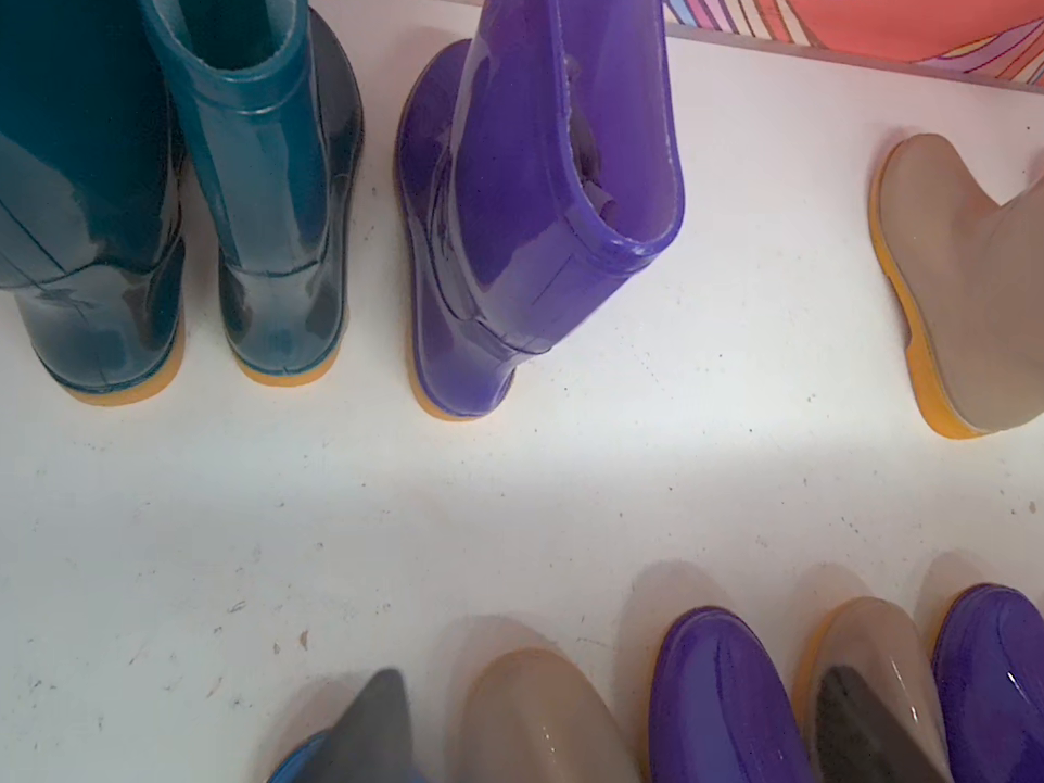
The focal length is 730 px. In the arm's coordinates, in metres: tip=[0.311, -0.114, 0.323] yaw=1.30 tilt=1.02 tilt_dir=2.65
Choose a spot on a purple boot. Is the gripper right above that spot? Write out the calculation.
Purple boot: pixel (1017, 763)
Spot straight below the gripper: (394, 730)
Error right in the picture ≈ 0.318 m
Error up in the picture ≈ -0.016 m
Picture right, in the arm's axes = (cos(yaw), sin(yaw)) = (cos(1.30), sin(1.30)) = (0.267, 0.964)
Picture up, in the arm's axes = (-sin(yaw), cos(yaw)) = (-0.964, 0.267)
Move = error right × picture right + error up × picture up = 0.318 × (0.267, 0.964) + (-0.016) × (-0.964, 0.267) = (0.100, 0.302) m
Goal = tip + move = (0.311, -0.114) + (0.100, 0.302) = (0.411, 0.188) m
Distance to move = √(0.100² + 0.302²) = 0.318 m
Lined up (within 0.02 m)? 0.318 ≥ 0.02, so no
